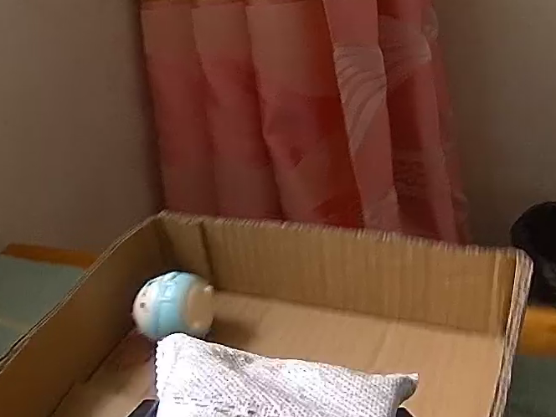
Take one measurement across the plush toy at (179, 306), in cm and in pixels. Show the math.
Actual span ≈ 5.2 cm
Opposite edges: (132, 306), (213, 306)
Span in the image = 213 - 132 = 81 px
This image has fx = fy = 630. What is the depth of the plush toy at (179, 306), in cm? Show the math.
Depth = focal length * actual span / span in the image = 630 * 5.2 / 81 = 40.4 cm
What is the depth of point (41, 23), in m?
0.582
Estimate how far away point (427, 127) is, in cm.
86.1
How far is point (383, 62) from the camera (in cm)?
75.0
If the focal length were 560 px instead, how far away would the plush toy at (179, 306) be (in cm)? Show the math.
Depth = focal length * actual span / span in the image = 560 * 5.2 / 81 = 36.0 cm
